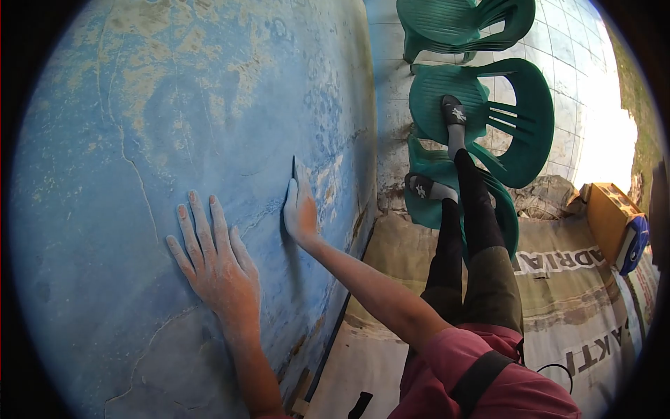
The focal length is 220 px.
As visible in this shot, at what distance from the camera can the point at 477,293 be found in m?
0.411

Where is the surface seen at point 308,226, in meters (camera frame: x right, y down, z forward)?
(-0.058, 0.020, 0.407)

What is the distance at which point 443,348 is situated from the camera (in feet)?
0.656

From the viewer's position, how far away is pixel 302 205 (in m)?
0.416

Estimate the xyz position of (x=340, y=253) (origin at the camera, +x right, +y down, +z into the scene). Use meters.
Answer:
(0.001, 0.065, 0.373)

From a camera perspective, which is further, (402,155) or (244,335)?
(402,155)

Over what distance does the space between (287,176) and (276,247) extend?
0.151 metres

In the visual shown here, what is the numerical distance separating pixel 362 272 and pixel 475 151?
2.562 ft

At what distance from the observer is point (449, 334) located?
0.213m

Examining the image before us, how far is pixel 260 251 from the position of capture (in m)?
0.379

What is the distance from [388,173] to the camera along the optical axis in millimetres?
1650

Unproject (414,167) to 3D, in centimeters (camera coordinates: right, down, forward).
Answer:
(36.4, -23.2, 97.2)

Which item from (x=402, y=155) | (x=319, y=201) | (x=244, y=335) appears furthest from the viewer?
(x=402, y=155)

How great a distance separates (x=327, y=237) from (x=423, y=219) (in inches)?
24.29

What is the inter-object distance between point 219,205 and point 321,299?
0.570m

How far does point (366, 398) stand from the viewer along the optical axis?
0.997ft

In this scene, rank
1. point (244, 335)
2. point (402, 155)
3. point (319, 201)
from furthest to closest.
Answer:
point (402, 155) → point (319, 201) → point (244, 335)

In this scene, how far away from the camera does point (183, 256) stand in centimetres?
20.0

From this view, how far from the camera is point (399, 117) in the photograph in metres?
1.400

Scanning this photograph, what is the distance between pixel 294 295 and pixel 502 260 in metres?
0.530

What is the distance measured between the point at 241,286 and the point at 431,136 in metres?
0.916

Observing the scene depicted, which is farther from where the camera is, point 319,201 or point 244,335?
point 319,201
